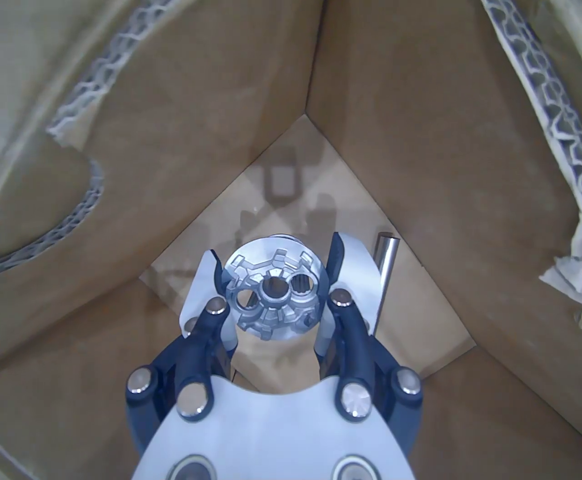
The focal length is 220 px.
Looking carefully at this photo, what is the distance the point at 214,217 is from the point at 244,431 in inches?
6.77

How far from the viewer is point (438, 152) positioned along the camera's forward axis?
0.309 feet

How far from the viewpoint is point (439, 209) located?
0.405ft

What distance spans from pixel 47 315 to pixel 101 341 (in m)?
0.050

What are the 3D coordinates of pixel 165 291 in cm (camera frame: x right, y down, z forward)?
(-11.7, 5.0, 21.7)

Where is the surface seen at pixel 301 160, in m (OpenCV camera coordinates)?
(0.015, -0.069, 0.188)

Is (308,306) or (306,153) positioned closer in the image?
(308,306)

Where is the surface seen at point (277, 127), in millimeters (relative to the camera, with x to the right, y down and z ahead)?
(-5, -84, 161)

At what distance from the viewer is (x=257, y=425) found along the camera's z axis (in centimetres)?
5.2

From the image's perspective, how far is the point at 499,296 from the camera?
0.125m

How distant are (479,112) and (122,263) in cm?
19.8

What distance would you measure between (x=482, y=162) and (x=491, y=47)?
0.040 metres

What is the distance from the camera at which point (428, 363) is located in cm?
22.9

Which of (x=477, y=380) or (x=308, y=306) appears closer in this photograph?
(x=308, y=306)

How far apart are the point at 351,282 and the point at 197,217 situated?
0.158 meters

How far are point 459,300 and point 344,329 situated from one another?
174 mm

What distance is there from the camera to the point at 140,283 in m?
0.212

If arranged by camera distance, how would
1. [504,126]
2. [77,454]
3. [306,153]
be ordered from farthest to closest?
[306,153], [77,454], [504,126]

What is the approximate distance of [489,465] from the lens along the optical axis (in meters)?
0.143

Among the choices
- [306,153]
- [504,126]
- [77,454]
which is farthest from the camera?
[306,153]

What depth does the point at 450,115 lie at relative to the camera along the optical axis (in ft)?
0.249

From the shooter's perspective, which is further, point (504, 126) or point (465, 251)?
point (465, 251)

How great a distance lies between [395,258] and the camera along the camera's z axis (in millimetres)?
207
